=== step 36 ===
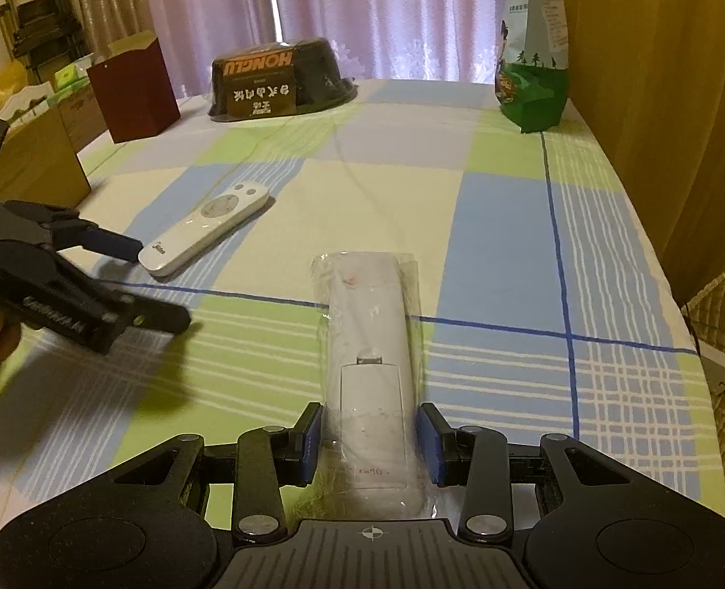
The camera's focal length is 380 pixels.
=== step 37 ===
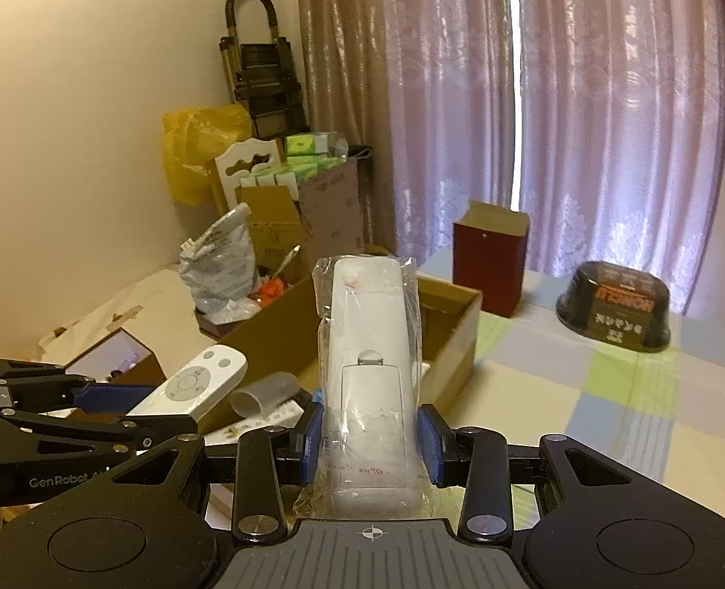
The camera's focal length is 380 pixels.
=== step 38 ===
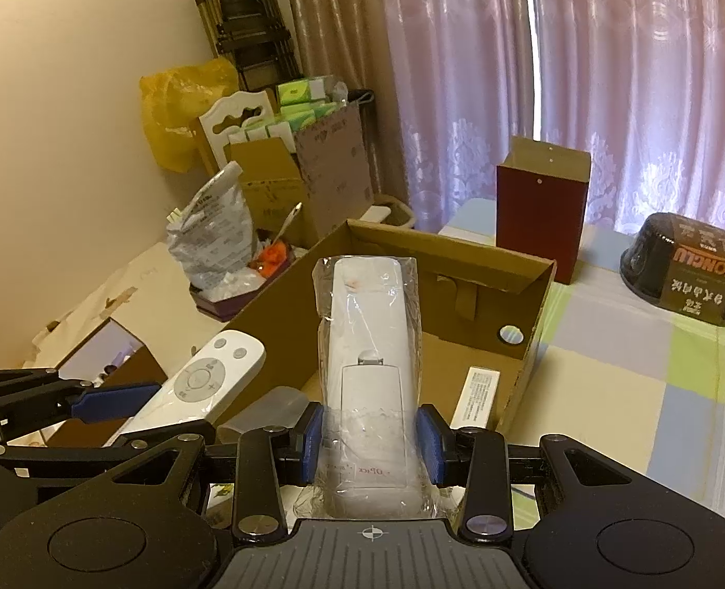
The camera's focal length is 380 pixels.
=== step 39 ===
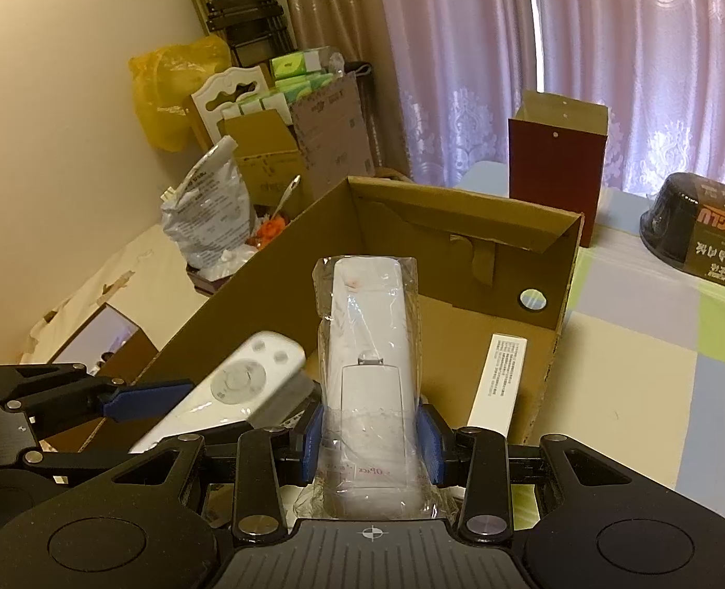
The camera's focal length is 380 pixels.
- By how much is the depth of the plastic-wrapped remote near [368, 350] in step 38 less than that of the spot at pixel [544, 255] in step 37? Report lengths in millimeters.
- 1382mm
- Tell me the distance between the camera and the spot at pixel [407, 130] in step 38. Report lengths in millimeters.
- 1540mm
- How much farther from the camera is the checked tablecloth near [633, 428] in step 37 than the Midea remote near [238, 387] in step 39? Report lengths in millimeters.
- 186mm
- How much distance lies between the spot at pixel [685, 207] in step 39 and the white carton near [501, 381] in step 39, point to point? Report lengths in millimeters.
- 336mm
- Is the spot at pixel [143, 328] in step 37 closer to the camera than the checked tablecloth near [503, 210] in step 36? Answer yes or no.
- no
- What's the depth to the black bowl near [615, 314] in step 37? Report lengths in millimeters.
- 501mm
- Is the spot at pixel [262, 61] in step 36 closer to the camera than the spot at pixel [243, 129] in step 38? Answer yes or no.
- yes
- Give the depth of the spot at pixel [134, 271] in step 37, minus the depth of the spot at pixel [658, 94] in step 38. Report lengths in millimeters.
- 579mm
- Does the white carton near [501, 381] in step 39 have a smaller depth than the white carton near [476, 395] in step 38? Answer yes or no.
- yes
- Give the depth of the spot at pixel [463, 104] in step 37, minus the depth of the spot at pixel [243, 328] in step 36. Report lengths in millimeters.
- 1196mm
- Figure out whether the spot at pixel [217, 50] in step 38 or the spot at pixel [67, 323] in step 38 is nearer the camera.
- the spot at pixel [67, 323] in step 38
